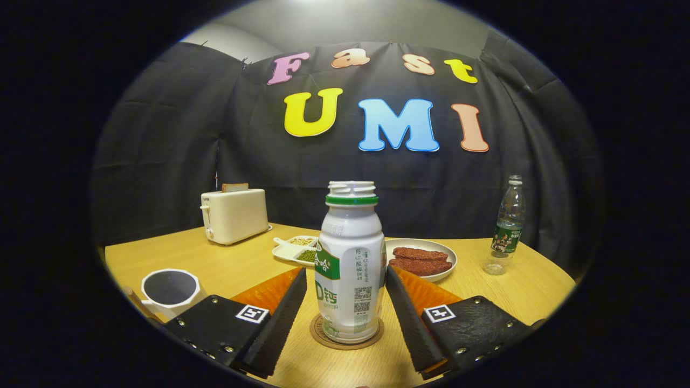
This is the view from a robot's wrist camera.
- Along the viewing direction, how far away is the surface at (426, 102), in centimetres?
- 59.5 centimetres or so.
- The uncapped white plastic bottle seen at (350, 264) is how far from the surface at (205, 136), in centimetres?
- They're about 113.2 centimetres apart.
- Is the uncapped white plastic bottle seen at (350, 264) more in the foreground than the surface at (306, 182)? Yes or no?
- yes
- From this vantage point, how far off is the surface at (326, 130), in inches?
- 27.9 inches, roughly.
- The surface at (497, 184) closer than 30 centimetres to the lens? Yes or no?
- no
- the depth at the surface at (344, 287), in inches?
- Looks like 4.2 inches.
